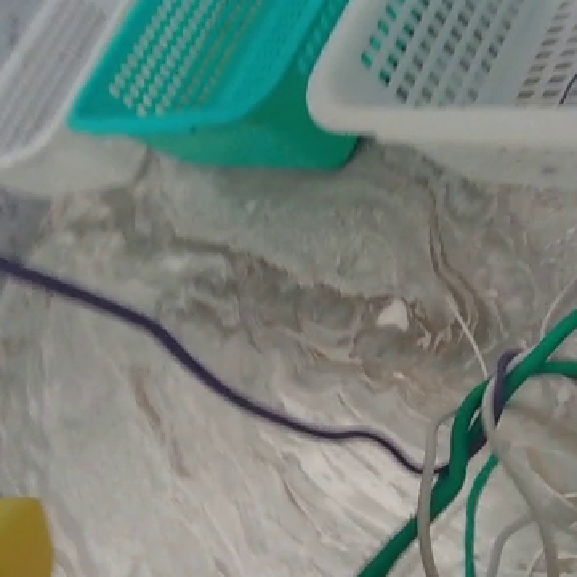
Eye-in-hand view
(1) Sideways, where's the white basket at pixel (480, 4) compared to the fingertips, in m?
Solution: 0.099 m to the right
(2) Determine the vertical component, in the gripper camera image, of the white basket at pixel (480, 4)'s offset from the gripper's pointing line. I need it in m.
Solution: 0.065 m up
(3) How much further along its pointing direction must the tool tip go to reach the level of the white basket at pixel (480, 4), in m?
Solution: Around 0.326 m
